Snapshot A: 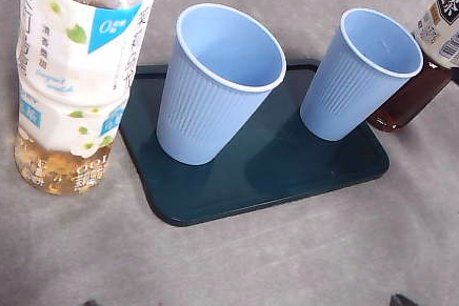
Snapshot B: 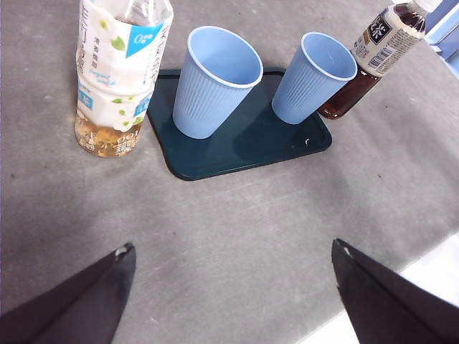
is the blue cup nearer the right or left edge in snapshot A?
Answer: right
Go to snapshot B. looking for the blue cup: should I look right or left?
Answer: right
